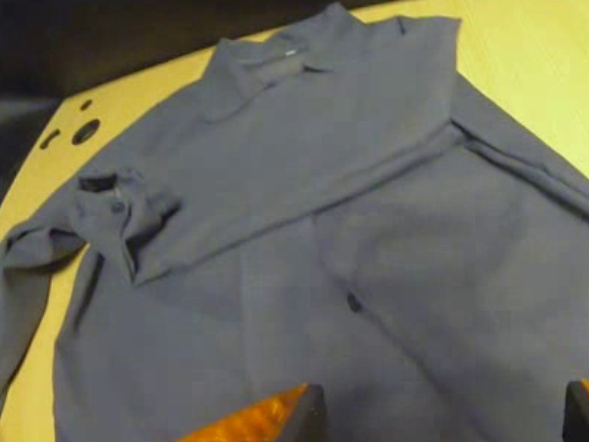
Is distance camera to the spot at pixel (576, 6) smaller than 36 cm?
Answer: No.
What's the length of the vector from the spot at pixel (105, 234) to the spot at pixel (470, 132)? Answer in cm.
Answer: 34.5 cm.
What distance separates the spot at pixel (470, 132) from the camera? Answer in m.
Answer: 0.366 m.
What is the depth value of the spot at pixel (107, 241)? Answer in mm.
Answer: 421 mm.
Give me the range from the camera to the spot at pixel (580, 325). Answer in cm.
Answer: 24.8 cm.
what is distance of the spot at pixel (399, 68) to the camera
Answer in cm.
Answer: 46.0 cm.
